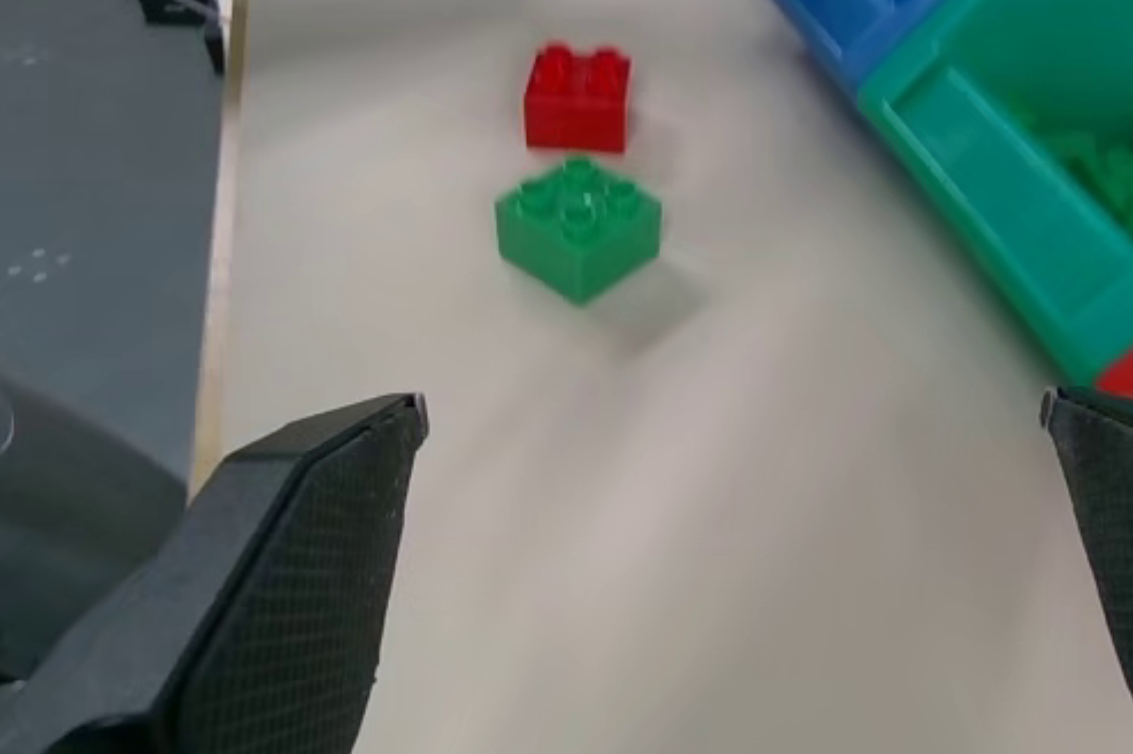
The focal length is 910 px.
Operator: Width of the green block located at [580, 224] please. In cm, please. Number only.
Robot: 4.1
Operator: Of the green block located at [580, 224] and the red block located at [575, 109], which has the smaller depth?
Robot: green block
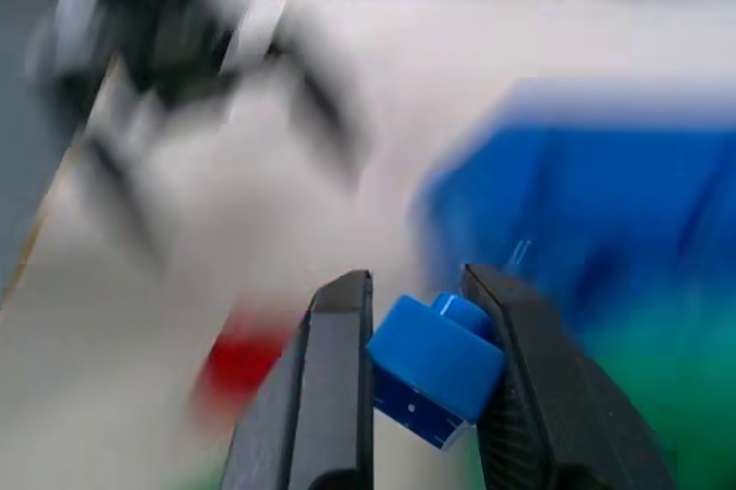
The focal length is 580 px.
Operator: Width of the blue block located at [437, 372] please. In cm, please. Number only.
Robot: 1.7
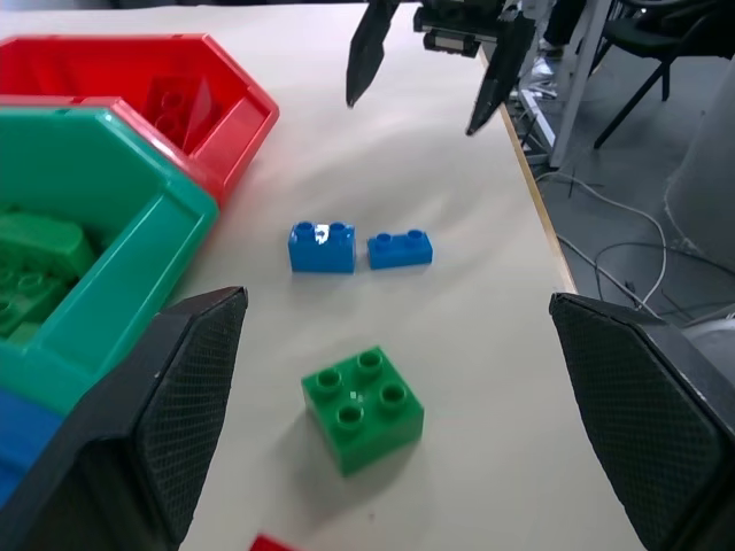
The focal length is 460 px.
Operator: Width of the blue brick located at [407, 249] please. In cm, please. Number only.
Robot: 1.7
